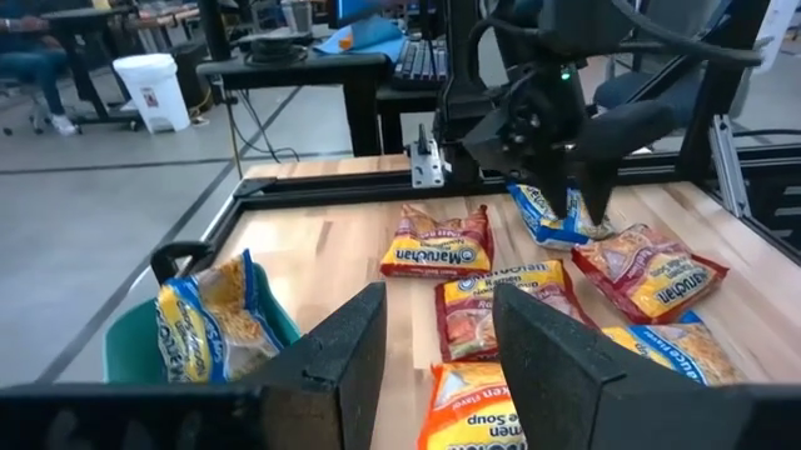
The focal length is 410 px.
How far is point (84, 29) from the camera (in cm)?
340.1
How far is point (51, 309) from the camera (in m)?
1.80
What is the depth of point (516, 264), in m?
0.51
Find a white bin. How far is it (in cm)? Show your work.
Position in the image: (154, 90)
Edge pixels: (142, 55), (160, 128)
Size in the image = √((160 − 142)² + (128 − 55)²) = 75 px
Physical size ≈ 60.5 cm
Depth = focal length × physical size / size in the image = 410 × 60.5 / 75 = 330.7 cm
